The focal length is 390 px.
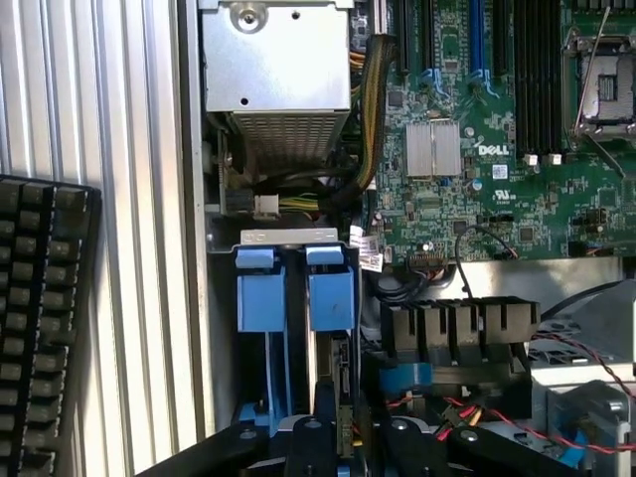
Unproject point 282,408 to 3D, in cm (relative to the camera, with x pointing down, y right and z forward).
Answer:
(9.2, -1.9, 21.6)

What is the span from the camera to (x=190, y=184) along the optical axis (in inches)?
6.31

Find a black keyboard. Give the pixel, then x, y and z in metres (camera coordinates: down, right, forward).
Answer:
(41, 318), at (0.057, -0.208, 0.291)

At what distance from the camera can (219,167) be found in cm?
18.7

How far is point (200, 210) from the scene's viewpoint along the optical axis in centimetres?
16.1

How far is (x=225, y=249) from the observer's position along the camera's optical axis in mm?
178

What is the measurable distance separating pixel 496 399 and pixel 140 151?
1.068ft

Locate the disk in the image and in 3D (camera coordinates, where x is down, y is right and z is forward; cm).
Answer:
(342, 386), at (6.9, 1.2, 18.7)

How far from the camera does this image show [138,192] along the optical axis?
0.33 meters

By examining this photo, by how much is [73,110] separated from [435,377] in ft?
1.14

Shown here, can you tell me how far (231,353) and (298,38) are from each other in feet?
0.50

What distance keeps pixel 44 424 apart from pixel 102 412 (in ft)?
0.15

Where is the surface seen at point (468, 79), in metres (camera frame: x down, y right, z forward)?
(-0.133, 0.123, 0.316)

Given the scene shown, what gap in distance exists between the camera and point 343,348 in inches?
7.29

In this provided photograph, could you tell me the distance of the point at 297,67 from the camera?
166 millimetres

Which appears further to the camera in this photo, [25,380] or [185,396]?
[185,396]

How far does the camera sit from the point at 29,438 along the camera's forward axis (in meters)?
0.29

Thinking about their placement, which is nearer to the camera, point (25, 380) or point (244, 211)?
point (244, 211)

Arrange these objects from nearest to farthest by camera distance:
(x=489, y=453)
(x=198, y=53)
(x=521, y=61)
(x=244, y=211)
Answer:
(x=489, y=453) → (x=198, y=53) → (x=244, y=211) → (x=521, y=61)
